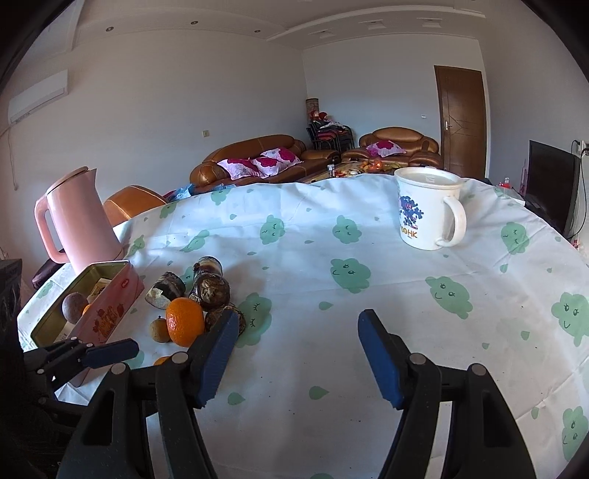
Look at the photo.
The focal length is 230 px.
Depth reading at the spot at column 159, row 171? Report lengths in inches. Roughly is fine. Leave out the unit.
85

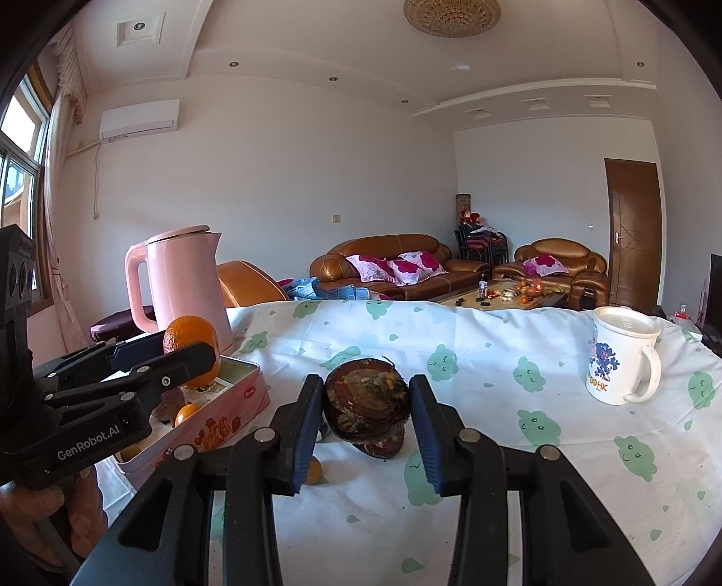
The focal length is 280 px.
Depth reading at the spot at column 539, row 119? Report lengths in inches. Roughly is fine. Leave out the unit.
112

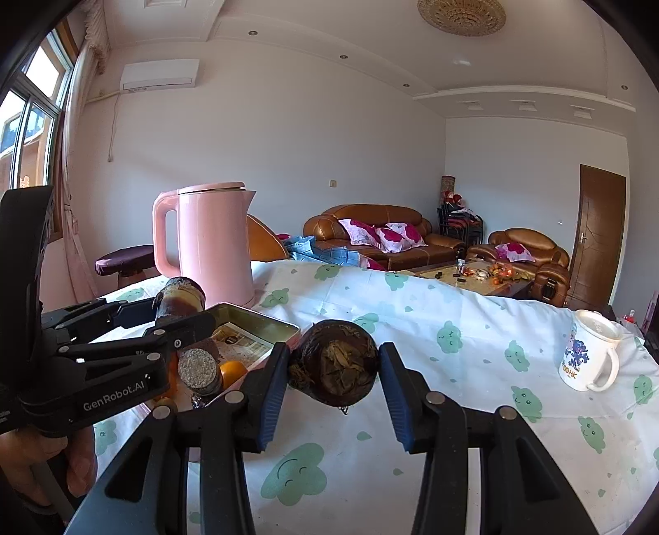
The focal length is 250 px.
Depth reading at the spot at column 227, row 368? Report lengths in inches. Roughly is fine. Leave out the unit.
9

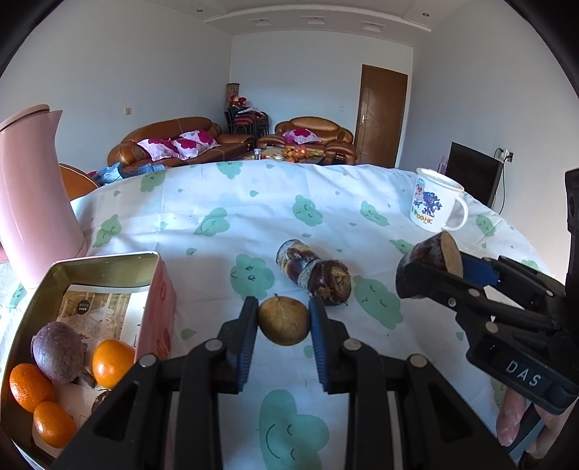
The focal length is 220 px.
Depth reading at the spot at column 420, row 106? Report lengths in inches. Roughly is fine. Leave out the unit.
102

